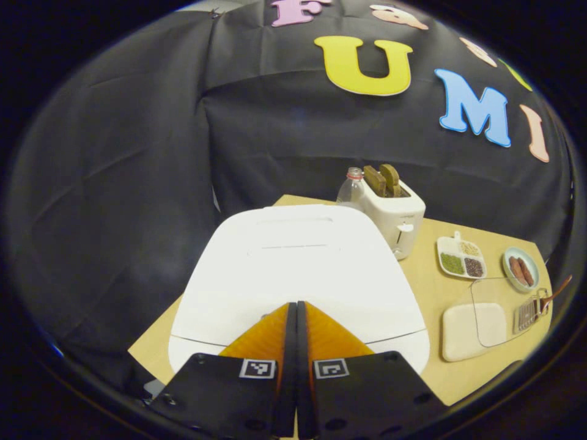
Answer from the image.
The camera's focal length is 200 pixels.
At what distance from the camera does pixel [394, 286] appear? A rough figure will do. roughly 17 centimeters
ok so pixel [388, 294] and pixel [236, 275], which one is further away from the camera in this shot pixel [236, 275]
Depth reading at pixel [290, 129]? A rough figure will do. roughly 65 centimeters
